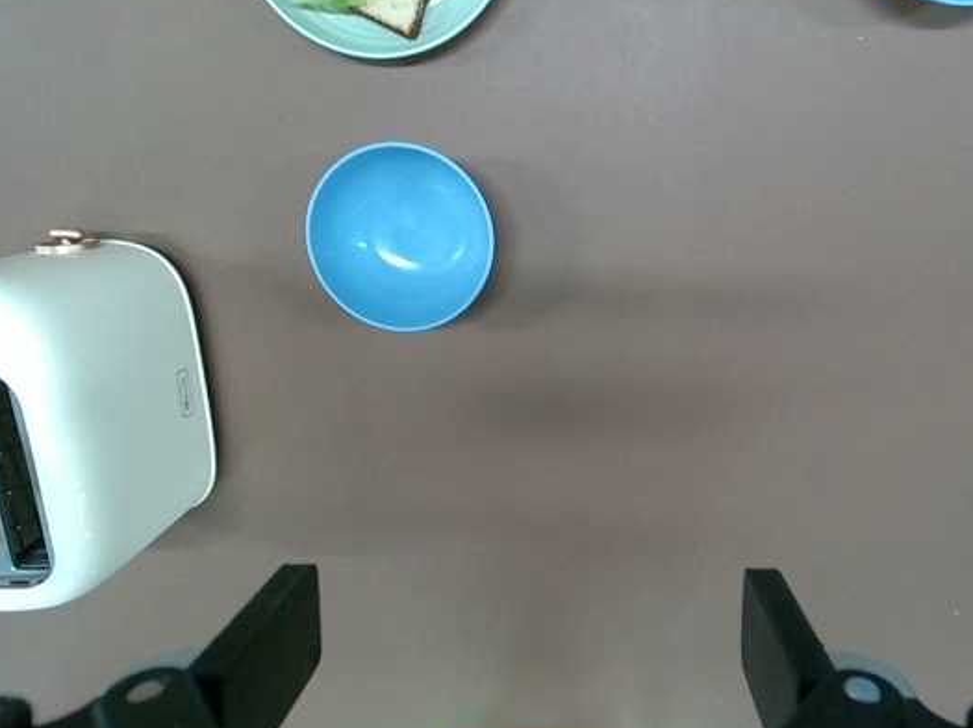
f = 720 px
If the photo were mistakenly rotated 180 degrees and then flipped left-to-right, which side of centre would the white toaster be on, left or right?
1: left 2: right
=> 1
If someone blew on the white toaster from the side facing away from the middle of the photo, which way would it drift in the image, right or left?
1: left 2: right
=> 2
